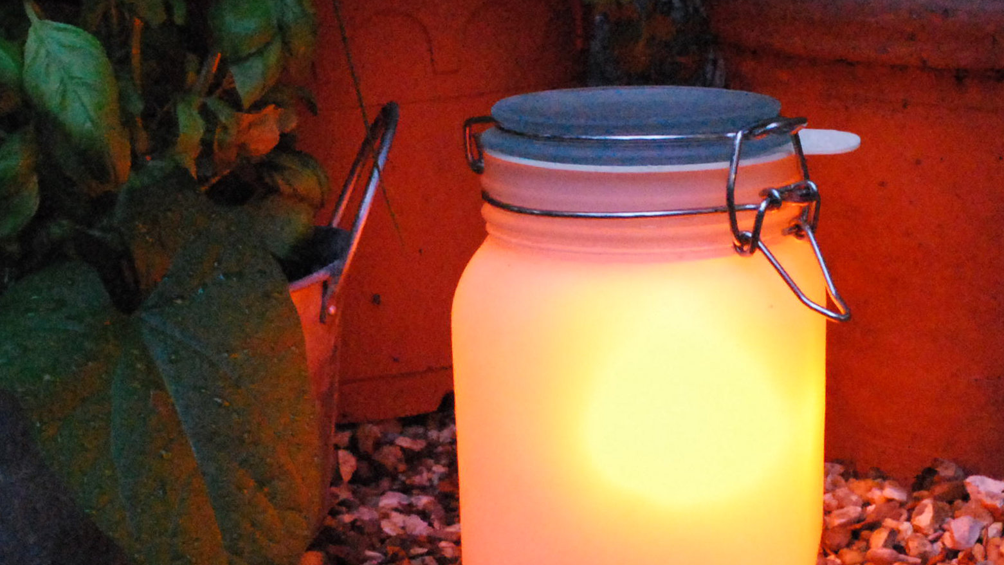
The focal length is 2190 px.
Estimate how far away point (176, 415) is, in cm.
61.3
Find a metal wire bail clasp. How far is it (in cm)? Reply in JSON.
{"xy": [774, 203], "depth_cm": 62.4}
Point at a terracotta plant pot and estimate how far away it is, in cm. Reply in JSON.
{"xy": [438, 74], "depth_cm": 78.9}
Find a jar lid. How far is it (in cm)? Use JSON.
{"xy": [630, 117], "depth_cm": 63.1}
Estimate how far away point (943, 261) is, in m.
0.734
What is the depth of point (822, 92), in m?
0.738
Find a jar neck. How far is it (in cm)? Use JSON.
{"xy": [629, 201], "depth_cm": 61.5}
